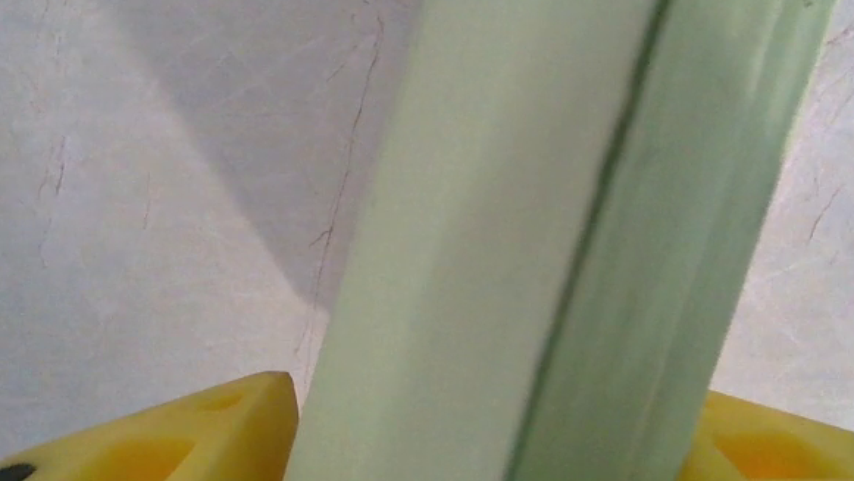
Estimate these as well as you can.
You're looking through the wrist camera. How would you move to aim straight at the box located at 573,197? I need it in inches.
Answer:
0.4 inches right, then 1.9 inches up
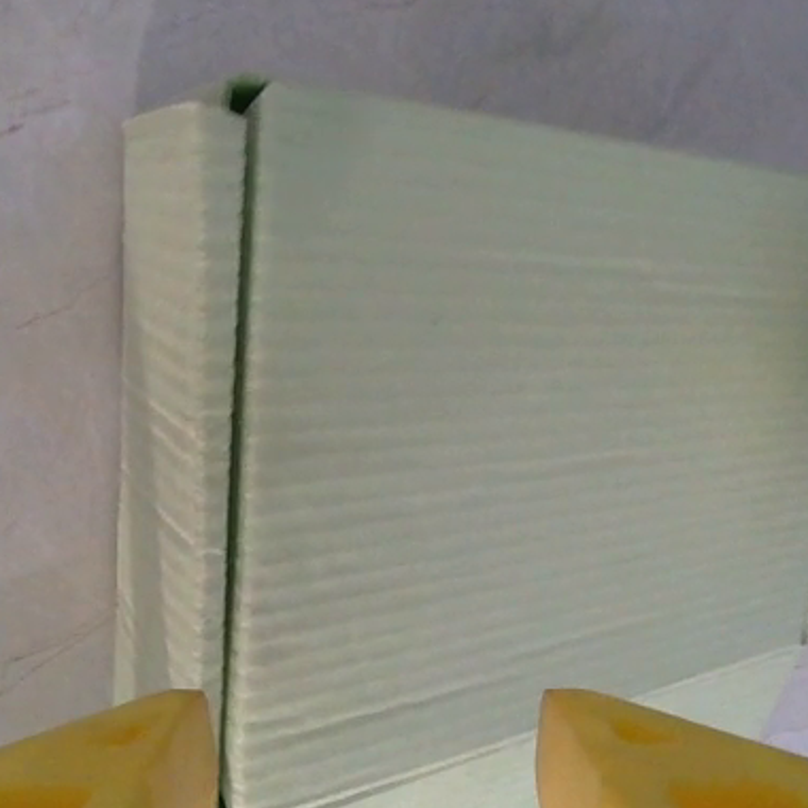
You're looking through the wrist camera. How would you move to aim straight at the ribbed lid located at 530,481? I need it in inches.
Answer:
1.0 inches right, then 0.2 inches up
